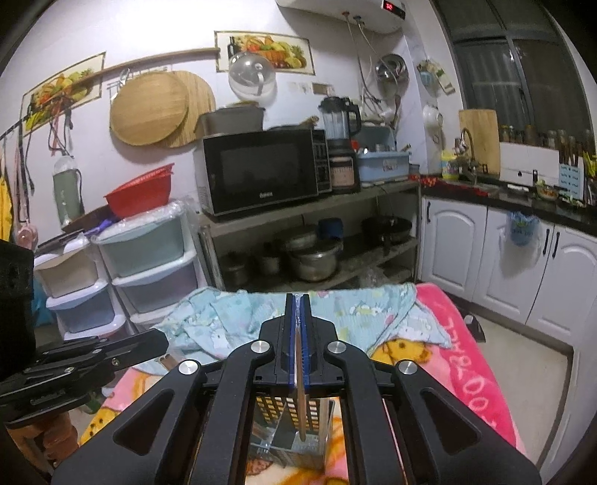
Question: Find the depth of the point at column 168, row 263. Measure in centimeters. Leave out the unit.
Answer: 68

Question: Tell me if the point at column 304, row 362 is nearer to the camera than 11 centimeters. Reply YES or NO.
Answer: YES

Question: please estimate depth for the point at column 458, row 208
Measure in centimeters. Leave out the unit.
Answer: 101

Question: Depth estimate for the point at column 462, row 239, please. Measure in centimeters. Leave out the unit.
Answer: 103

